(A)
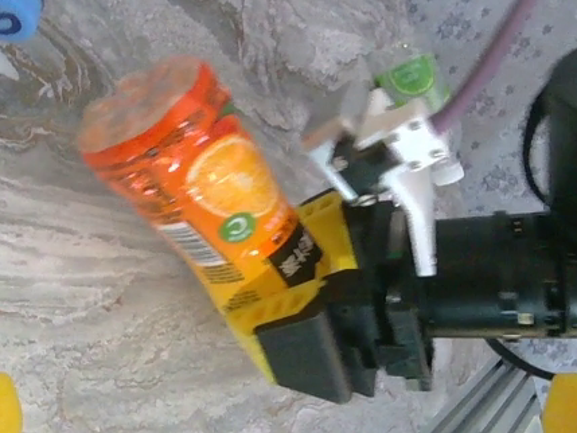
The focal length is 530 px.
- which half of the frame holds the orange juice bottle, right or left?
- Left
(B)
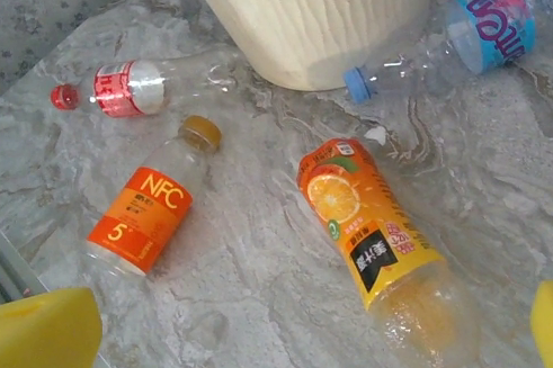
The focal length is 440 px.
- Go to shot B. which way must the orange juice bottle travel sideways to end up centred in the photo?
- Left
